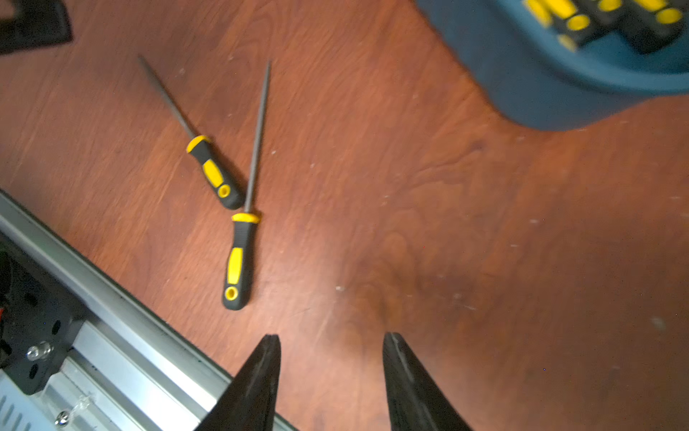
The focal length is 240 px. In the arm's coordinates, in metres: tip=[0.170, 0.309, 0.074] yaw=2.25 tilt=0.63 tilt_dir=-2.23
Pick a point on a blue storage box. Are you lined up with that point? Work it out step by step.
Blue storage box: at (553, 88)
Spot straight below the gripper: (354, 311)
Error right in the picture ≈ 0.099 m
Error up in the picture ≈ 0.107 m
Picture right, in the arm's axes = (cos(yaw), sin(yaw)) = (cos(2.25), sin(2.25)) = (-0.628, 0.778)
Picture up, in the arm's axes = (-sin(yaw), cos(yaw)) = (-0.778, -0.628)
Move = error right × picture right + error up × picture up = 0.099 × (-0.628, 0.778) + 0.107 × (-0.778, -0.628) = (-0.145, 0.010) m
Goal = tip + move = (0.170, 0.309) + (-0.145, 0.010) = (0.025, 0.319) m
Length of the move = √((-0.145)² + 0.010²) = 0.145 m
Lined up (within 0.02 m)? 0.145 ≥ 0.02, so no
